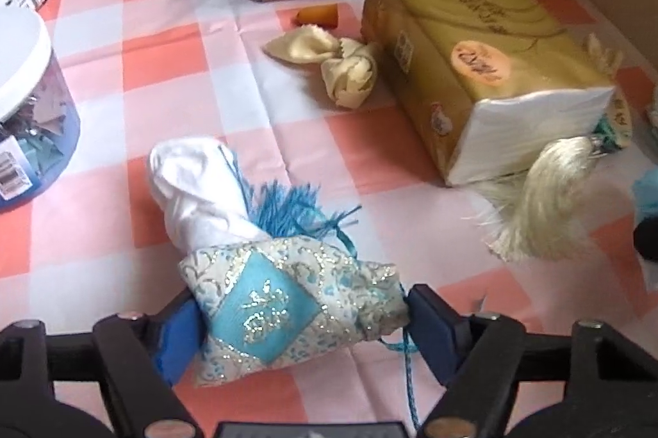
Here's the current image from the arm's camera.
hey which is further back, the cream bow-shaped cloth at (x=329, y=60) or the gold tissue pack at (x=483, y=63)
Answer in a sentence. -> The cream bow-shaped cloth is the farther one.
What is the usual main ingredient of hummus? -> Chickpeas
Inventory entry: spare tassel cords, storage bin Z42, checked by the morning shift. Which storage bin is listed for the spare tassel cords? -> Bin Z42
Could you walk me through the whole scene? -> A two-fingered gripper is closed around a small decorated fabric pouch with a blue diamond patch and a blue tassel. Around it on a red-and-white checked cloth are a rolled white cloth, a cream knotted item, a gold tissue pack and a pale tassel. Part of a clear container with a white lid shows at the left edge.
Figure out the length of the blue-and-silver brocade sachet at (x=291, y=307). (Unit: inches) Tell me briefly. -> Estimated 2.3 inches.
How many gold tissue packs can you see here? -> There is one gold tissue pack.
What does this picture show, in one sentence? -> It shows a gripper holding a patterned fabric pouch above a checked cloth with assorted small items on it.
